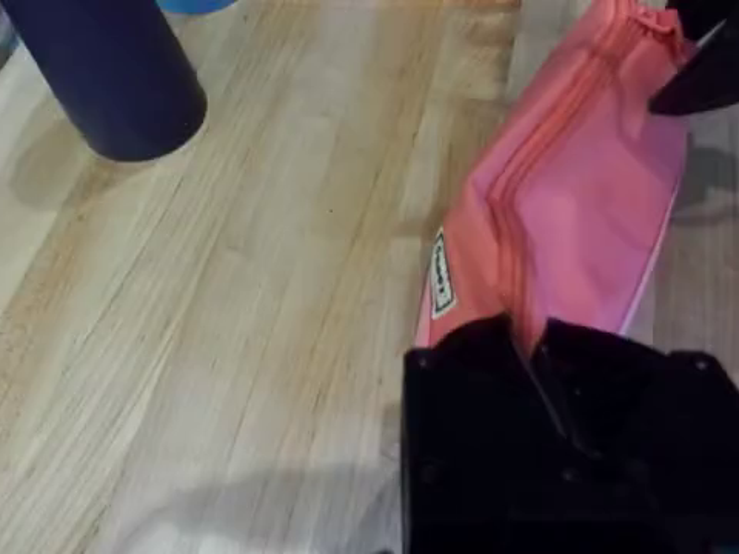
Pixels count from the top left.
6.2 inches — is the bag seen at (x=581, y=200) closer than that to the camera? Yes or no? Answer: No
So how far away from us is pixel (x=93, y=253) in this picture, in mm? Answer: 304 millimetres
